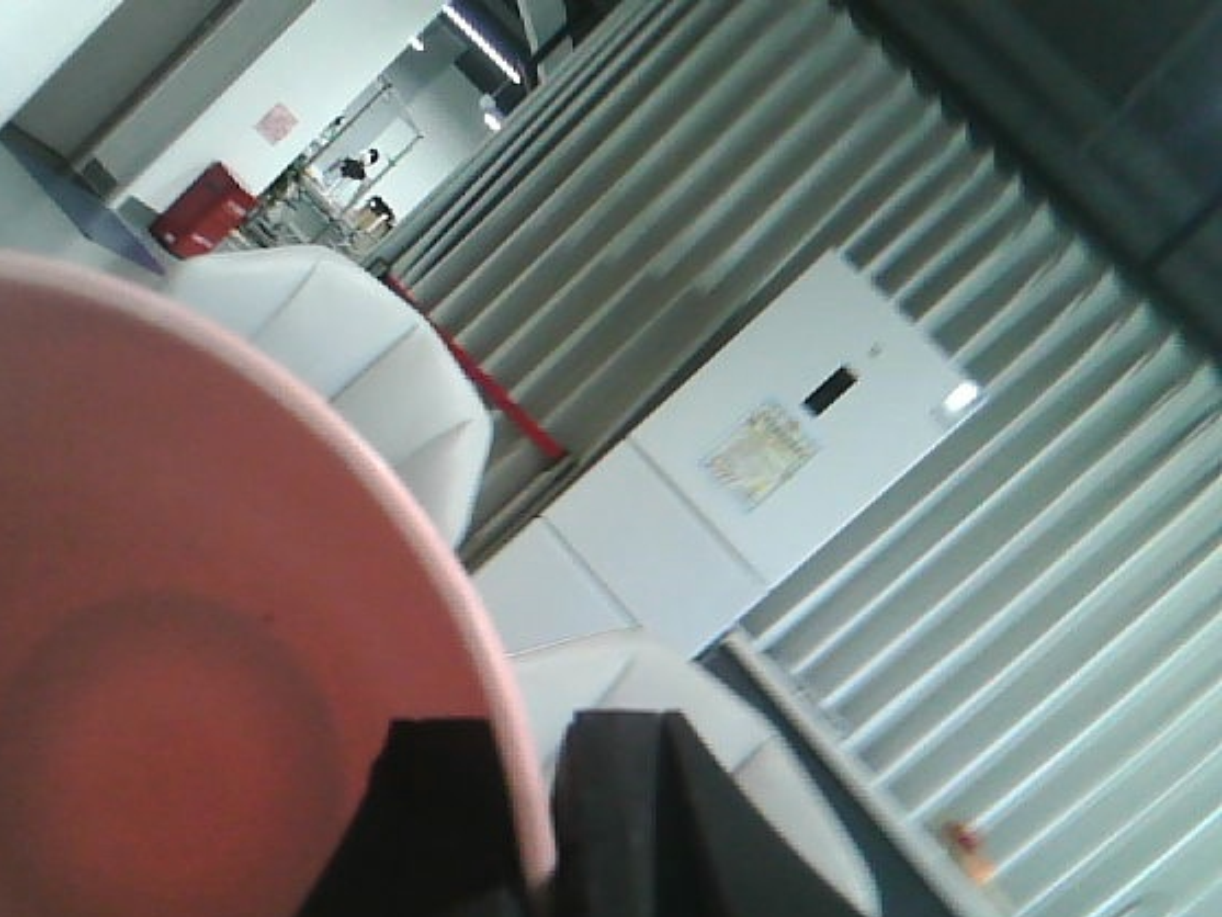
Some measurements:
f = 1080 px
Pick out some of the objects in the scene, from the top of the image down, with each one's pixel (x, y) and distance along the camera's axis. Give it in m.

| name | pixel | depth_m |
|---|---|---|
| white chair | [312, 310] | 1.426 |
| white cabinet | [830, 393] | 2.895 |

